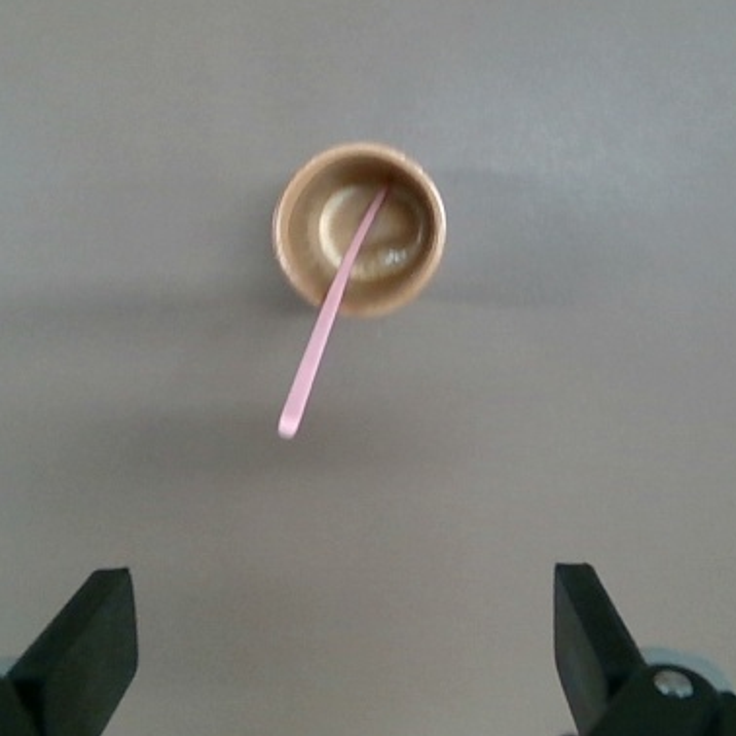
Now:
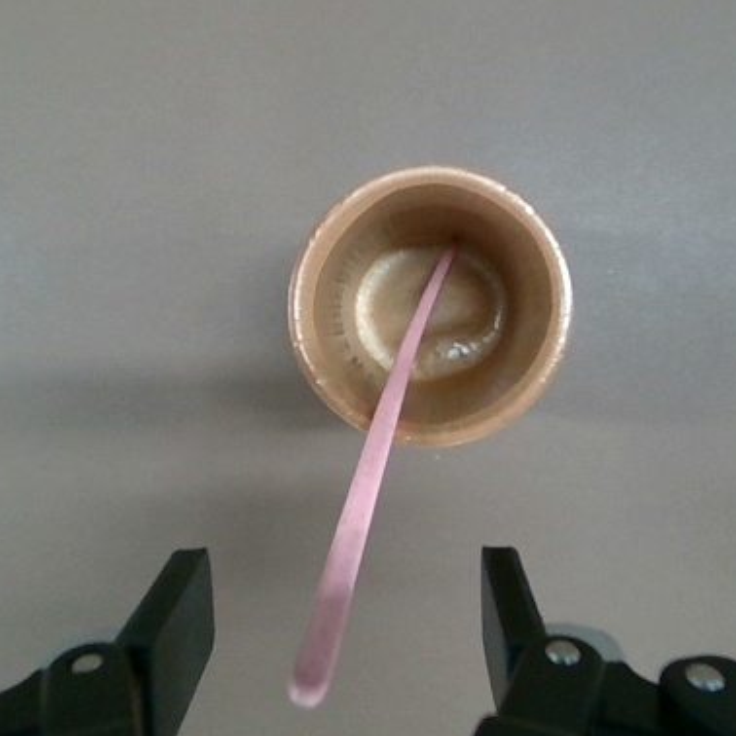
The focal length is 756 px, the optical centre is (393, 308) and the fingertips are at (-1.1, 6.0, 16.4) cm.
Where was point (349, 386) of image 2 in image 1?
[312, 282]
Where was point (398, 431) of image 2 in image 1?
[341, 307]
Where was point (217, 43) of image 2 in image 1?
[207, 27]
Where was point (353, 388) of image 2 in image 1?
[315, 283]
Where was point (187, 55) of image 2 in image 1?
[185, 36]
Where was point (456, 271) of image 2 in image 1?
[389, 202]
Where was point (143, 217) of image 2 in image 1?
[156, 163]
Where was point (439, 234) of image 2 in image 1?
[377, 176]
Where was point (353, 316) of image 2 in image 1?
[317, 235]
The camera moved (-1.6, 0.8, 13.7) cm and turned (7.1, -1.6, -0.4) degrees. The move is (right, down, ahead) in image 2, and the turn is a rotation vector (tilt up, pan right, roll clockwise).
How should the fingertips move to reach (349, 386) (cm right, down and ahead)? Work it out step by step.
Match in image 1: (312, 282)
Lens distortion: small
With the camera's turn undone = (312, 282) rotated by (-7.1, 1.6, 0.4) degrees = (333, 375)
Parallax in x = 333 - 349 = -16 px
Pixels from centre = 333 - 393 = -60 px
Depth = (focal length × move right - pixels from centre × move ahead) / parallax = (756 × (-1.6) - (-60) × 13.7) / (-16) = (-1209.6 - (-822)) / (-16) = -387.6 / (-16) = 24.2 cm
Right of the camera = (x - centre x) × depth / focal length = (349 - 393) × 24.2 / 756 = -1.4 cm
Down from the camera = (y - centre y) × depth / focal length = (386 - 308) × 24.2 / 756 = 2.5 cm
From the fingertips = (right, down, depth) - fingertips = (-1.4, 2.5, 24.2) - (-1.1, 6.0, 16.4) = (-0.3, -3.5, 7.8) cm
Is that point where the fingertips would close? no
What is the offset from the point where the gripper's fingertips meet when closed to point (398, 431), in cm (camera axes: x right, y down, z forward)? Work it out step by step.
Match in image 1: (341, 307)
Lens distortion: small
With the camera's turn undone = (341, 307) rotated by (-7.1, 1.6, 0.4) degrees = (362, 401)
Parallax in x = 362 - 398 = -36 px
Pixels from centre = 362 - 393 = -31 px
Depth = (focal length × move right - pixels from centre × move ahead) / parallax = (756 × (-1.6) - (-31) × 13.7) / (-36) = (-1209.6 - (-424.7)) / (-36) = -784.9 / (-36) = 21.8 cm
Right of the camera = (x - centre x) × depth / focal length = (398 - 393) × 21.8 / 756 = 0.1 cm
Down from the camera = (y - centre y) × depth / focal length = (431 - 308) × 21.8 / 756 = 3.5 cm
From the fingertips = (right, down, depth) - fingertips = (0.1, 3.5, 21.8) - (-1.1, 6.0, 16.4) = (1.2, -2.5, 5.4) cm
Is that point where the fingertips would close? no
